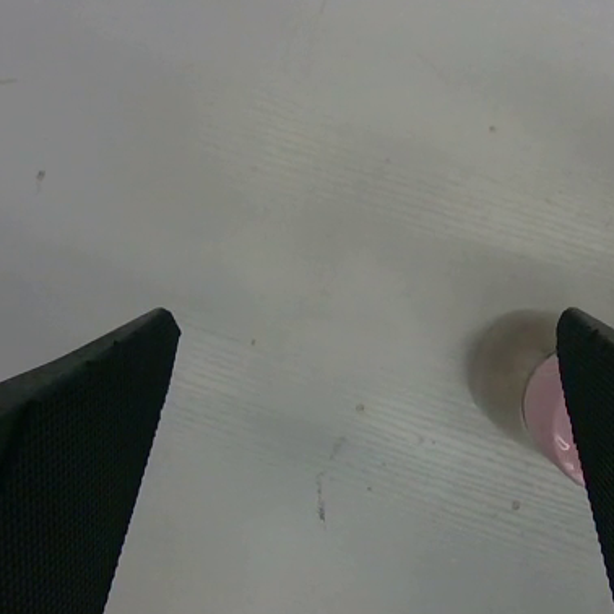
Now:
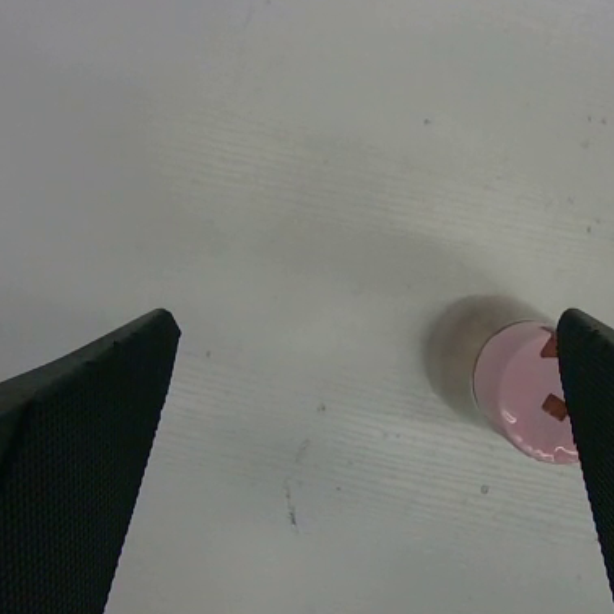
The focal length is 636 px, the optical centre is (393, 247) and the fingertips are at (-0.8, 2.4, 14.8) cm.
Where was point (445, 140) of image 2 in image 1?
[509, 149]
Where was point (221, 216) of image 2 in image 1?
[276, 207]
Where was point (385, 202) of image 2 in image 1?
[443, 206]
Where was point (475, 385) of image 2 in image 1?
[524, 406]
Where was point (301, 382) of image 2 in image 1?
[342, 379]
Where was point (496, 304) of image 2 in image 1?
[546, 321]
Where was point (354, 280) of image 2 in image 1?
[405, 282]
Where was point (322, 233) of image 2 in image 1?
[376, 231]
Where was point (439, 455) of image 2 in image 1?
[473, 466]
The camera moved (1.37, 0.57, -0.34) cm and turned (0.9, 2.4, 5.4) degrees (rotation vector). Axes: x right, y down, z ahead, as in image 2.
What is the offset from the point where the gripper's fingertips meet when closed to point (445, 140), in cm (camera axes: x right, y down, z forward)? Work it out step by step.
In image 1: (509, 149)
Lens distortion: small
Corrected for the turn = (509, 149) rotated by (-0.9, -2.4, -5.4) degrees = (472, 151)
Parallax in x = 472 - 445 = 27 px
Pixels from centre = 472 - 393 = 79 px
Depth = (focal length * move right - pixels from centre * move ahead) / parallax = (636 * 1.37 - 79 * (-0.34)) / 27 = (871.32 - (-26.86)) / 27 = 898.18 / 27 = 33.3 cm
Right of the camera = (x - centre x) * depth / focal length = (445 - 393) * 33.3 / 636 = 2.7 cm
Down from the camera = (y - centre y) * depth / focal length = (140 - 247) * 33.3 / 636 = -5.6 cm
Offset = (right, down, depth) - fingertips = (2.7, -5.6, 33.3) - (-0.8, 2.4, 14.8) = (3.5, -8.0, 18.5) cm
Would the fingertips close on that exact spot? no
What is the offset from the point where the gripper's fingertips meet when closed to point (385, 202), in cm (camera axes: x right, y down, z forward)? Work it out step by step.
In image 1: (443, 206)
Lens distortion: small
Corrected for the turn = (443, 206) rotated by (-0.9, -2.4, -5.4) degrees = (413, 213)
Parallax in x = 413 - 385 = 28 px
Pixels from centre = 413 - 393 = 20 px
Depth = (focal length * move right - pixels from centre * move ahead) / parallax = (636 * 1.37 - 20 * (-0.34)) / 28 = (871.32 - (-6.8)) / 28 = 878.12 / 28 = 31.4 cm
Right of the camera = (x - centre x) * depth / focal length = (385 - 393) * 31.4 / 636 = -0.4 cm
Down from the camera = (y - centre y) * depth / focal length = (202 - 247) * 31.4 / 636 = -2.2 cm
Offset = (right, down, depth) - fingertips = (-0.4, -2.2, 31.4) - (-0.8, 2.4, 14.8) = (0.4, -4.6, 16.6) cm
Would the fingertips close on that exact spot? no
